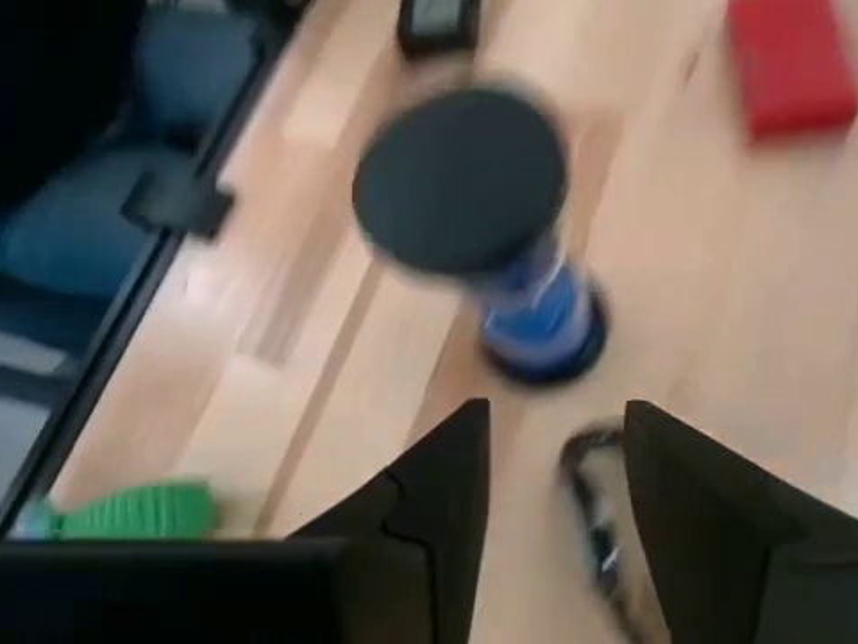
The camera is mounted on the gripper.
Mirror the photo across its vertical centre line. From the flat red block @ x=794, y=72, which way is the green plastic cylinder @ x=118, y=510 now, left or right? Right
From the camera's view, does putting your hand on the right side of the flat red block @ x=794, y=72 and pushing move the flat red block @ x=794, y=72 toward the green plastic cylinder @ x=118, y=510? Yes
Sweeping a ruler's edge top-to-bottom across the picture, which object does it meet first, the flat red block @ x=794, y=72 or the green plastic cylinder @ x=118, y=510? The flat red block
